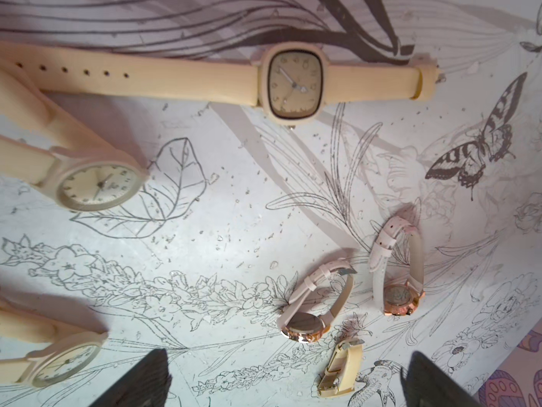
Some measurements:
Question: Could you work out the full three-part move from my fingertips to the square dial at 292,83 (cm)?
Answer: 0.2 cm right, 8.6 cm up and 7.7 cm forward

